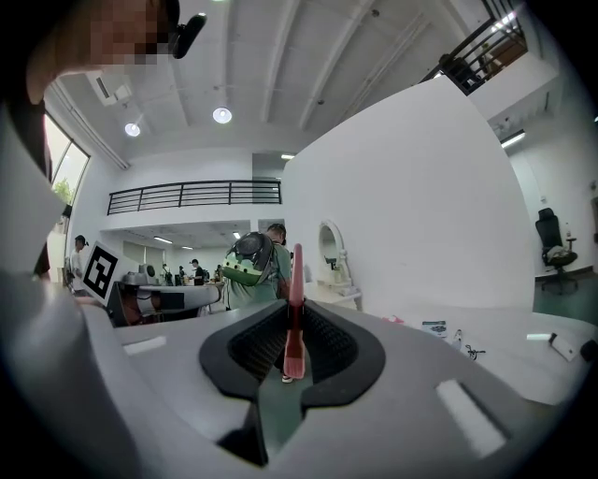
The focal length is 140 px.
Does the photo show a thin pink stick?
yes
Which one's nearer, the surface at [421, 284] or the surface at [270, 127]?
the surface at [421, 284]
